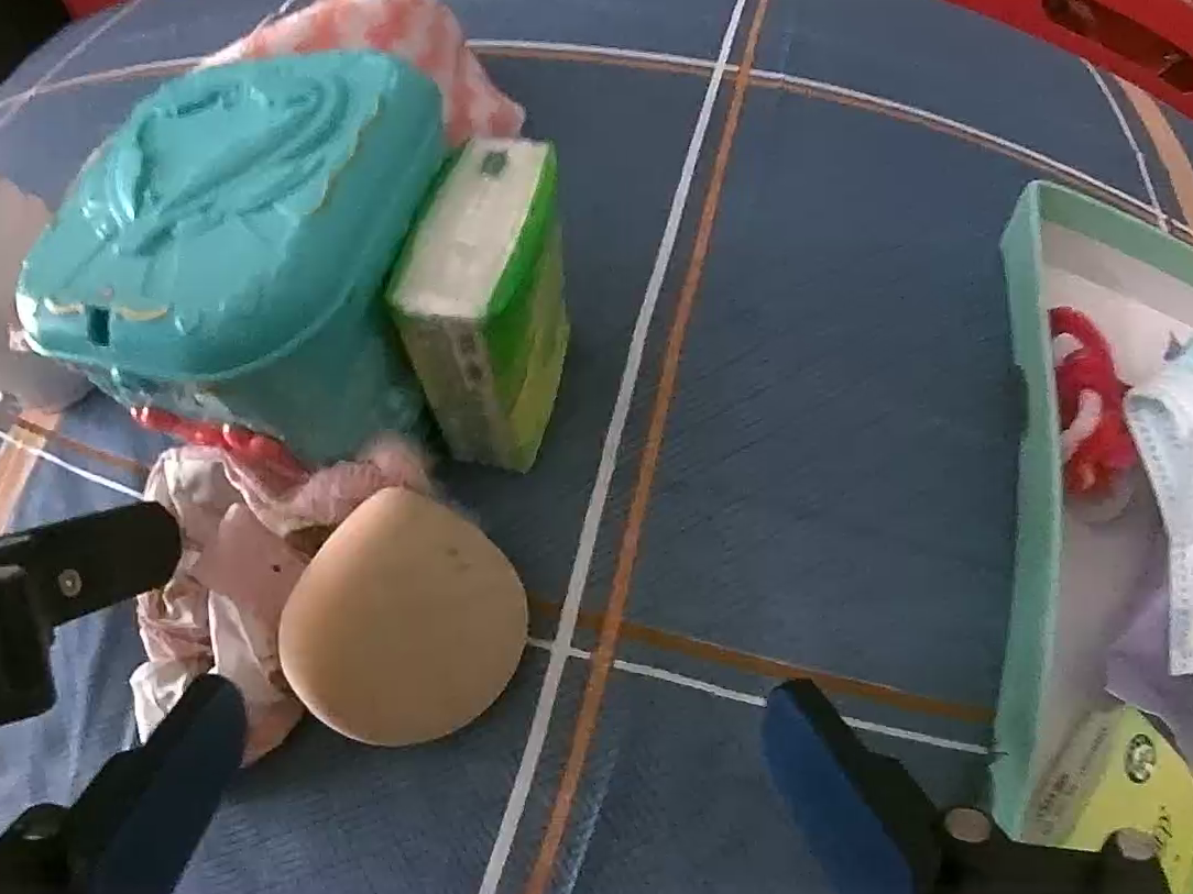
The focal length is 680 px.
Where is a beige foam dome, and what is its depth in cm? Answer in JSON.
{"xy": [403, 635], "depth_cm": 12.0}
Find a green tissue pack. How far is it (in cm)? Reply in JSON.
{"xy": [475, 291], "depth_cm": 10.9}
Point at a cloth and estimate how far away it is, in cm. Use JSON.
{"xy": [408, 24], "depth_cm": 16.3}
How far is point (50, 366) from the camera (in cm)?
18.5
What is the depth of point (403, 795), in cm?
13.7
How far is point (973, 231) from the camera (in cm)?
16.6
